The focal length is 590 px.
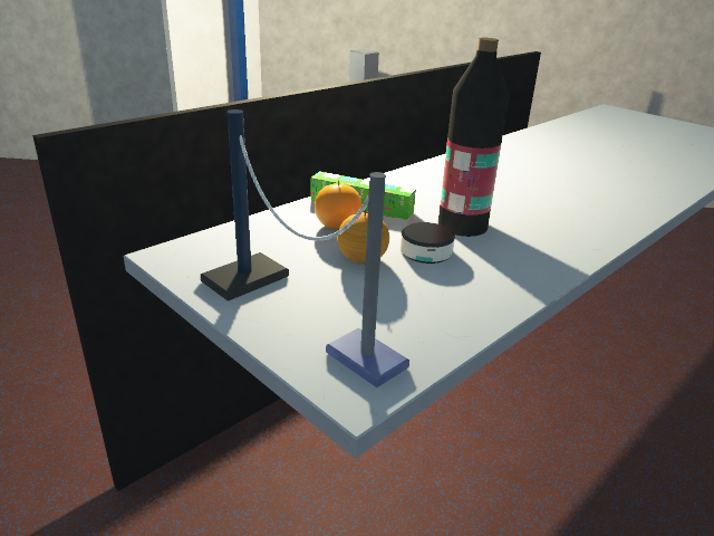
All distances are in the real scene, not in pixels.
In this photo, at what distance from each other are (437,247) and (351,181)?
261 millimetres

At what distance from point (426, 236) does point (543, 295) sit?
19.7cm

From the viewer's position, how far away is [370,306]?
0.653 meters

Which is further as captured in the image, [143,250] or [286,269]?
[143,250]

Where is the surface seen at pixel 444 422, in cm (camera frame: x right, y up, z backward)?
(24.7, -43.5, -166.1)

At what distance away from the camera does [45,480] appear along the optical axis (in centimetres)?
143.4

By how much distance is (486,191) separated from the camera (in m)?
0.975

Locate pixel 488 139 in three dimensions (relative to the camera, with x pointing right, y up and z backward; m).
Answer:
(0.206, 0.202, -0.926)

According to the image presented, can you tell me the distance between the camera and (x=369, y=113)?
1537 millimetres

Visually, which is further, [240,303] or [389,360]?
[240,303]

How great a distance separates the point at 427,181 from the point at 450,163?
0.262 m

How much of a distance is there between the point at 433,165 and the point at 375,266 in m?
0.741

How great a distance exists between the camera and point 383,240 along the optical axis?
2.876ft

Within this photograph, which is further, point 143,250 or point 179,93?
point 179,93

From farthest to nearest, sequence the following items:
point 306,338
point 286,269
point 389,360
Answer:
point 286,269 → point 306,338 → point 389,360

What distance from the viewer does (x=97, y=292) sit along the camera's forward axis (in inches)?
46.47

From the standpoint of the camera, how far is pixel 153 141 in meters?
1.143

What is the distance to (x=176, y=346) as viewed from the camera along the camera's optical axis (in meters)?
1.376

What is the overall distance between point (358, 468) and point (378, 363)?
0.925 metres

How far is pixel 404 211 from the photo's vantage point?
104.9 centimetres

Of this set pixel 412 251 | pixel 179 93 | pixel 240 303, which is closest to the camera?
pixel 240 303

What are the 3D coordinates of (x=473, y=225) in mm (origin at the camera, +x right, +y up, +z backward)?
(197, 73, -998)

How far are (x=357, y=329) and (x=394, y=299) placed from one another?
0.111 m
